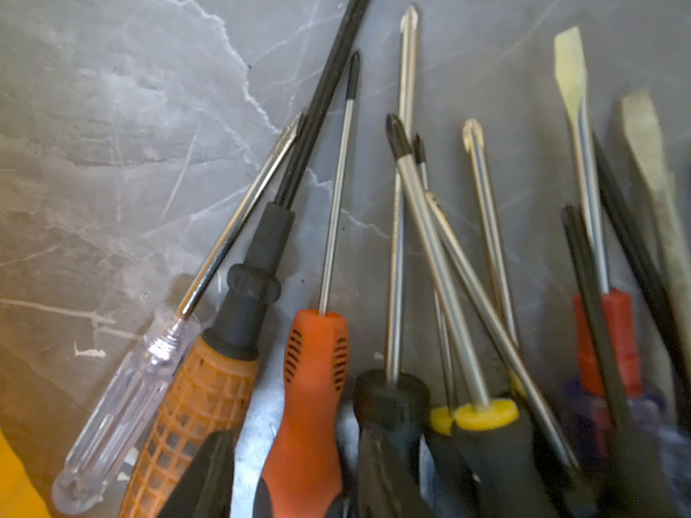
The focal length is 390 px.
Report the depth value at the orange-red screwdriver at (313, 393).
0.108 m
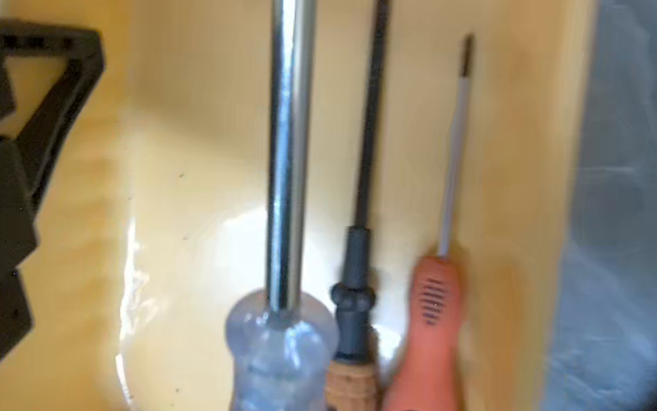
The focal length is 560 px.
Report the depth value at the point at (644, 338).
0.224 m
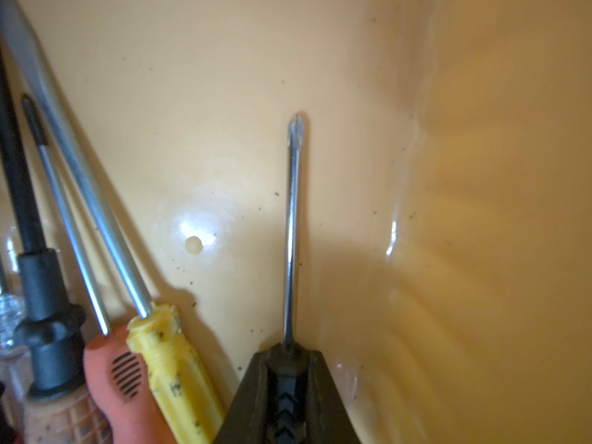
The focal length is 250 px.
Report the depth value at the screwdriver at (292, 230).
0.083 m
